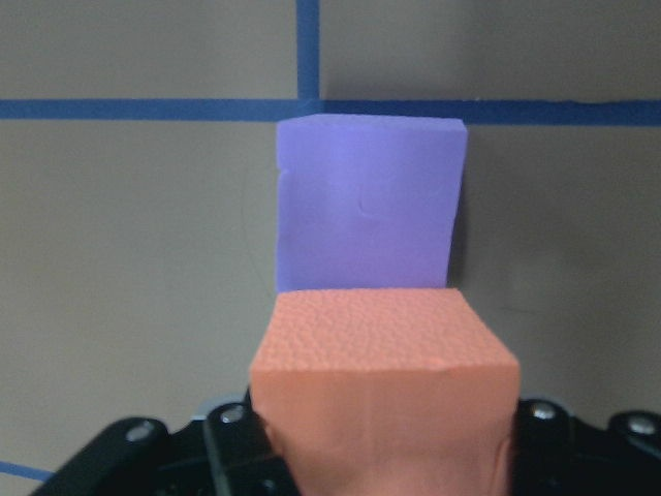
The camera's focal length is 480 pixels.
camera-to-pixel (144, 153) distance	24.0 centimeters
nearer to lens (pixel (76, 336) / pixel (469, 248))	Pixel (469, 248)
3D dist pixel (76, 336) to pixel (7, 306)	4.8 centimeters
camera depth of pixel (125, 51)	22.6 centimeters
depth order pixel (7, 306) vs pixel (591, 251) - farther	Pixel (7, 306)
